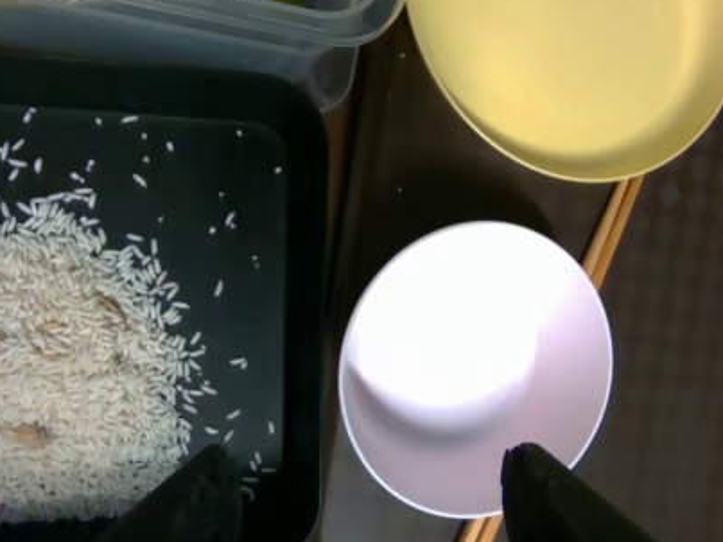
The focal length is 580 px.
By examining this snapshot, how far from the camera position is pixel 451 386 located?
27.8 cm

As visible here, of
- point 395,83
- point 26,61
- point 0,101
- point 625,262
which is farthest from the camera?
point 625,262

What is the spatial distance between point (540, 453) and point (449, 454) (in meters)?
0.195

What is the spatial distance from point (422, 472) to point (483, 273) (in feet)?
0.309

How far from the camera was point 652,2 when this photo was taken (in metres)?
0.295

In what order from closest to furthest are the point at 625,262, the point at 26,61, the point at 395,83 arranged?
the point at 26,61 → the point at 395,83 → the point at 625,262

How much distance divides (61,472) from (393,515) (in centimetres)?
14.7

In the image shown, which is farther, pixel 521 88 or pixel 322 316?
pixel 521 88

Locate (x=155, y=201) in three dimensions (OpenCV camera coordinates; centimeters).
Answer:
(-8.5, -2.8, 24.0)

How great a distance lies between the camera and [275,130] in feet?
0.817

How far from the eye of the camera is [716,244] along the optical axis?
12.52 inches

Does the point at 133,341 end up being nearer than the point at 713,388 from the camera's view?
Yes

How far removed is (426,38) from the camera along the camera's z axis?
10.20 inches

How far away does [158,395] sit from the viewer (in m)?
0.243

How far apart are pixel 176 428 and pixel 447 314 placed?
13.0 centimetres

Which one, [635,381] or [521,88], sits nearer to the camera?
[521,88]

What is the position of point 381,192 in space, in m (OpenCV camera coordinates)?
(0.009, -0.036, 0.266)

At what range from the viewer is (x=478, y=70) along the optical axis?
0.272 meters

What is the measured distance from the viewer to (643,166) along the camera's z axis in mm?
283

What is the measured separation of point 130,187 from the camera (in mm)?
237

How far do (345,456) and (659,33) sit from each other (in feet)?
0.868

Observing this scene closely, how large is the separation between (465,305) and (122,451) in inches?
6.40

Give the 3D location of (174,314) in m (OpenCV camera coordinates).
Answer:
(-0.078, 0.018, 0.243)
